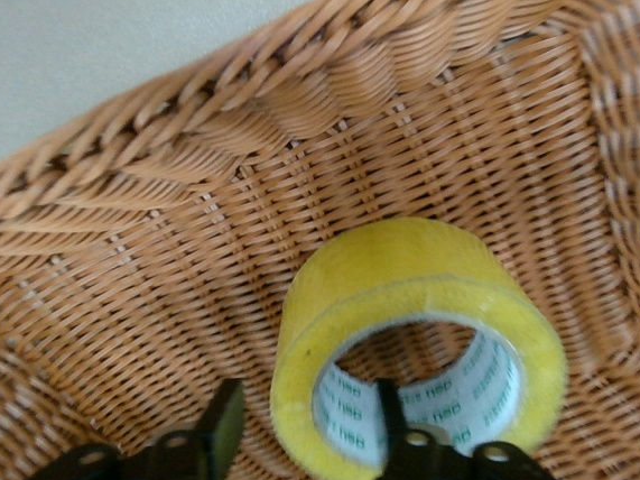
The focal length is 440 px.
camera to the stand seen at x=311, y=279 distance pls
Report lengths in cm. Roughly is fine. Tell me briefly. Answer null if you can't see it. null
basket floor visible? yes
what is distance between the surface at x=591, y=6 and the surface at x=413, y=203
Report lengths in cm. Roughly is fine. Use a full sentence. The real-world distance between the surface at x=591, y=6 and the surface at x=413, y=203 is approximately 9 centimetres.
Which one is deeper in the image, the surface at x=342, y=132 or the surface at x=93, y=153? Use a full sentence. Of the surface at x=93, y=153 and the surface at x=342, y=132, the one sitting further away is the surface at x=342, y=132.
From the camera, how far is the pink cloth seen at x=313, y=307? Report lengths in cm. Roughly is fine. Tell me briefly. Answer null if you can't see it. null
